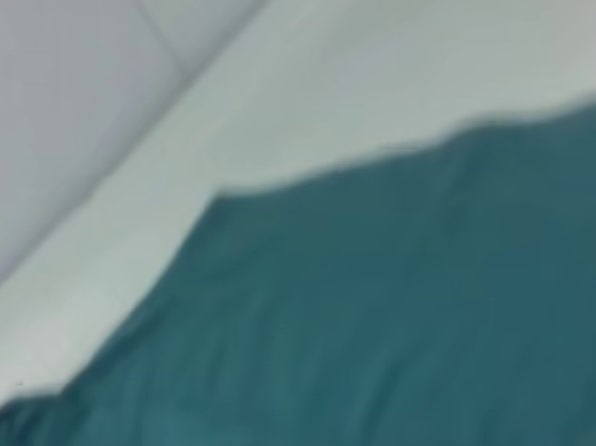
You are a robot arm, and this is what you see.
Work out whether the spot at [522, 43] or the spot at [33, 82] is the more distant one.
The spot at [33, 82].
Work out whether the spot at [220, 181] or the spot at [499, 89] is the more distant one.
The spot at [220, 181].
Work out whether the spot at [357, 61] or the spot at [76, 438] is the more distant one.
The spot at [357, 61].
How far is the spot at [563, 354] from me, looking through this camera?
40 cm.
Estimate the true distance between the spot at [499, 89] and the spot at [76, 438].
34 cm.
